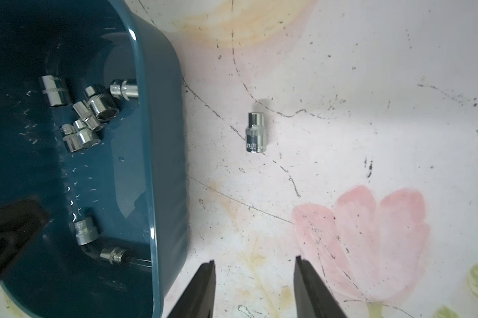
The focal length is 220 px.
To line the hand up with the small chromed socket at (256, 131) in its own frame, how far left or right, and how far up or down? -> right by 0.2 cm, up by 2.4 cm
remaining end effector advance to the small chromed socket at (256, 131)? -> ~9.5 cm
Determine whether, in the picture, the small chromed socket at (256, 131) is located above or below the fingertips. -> above
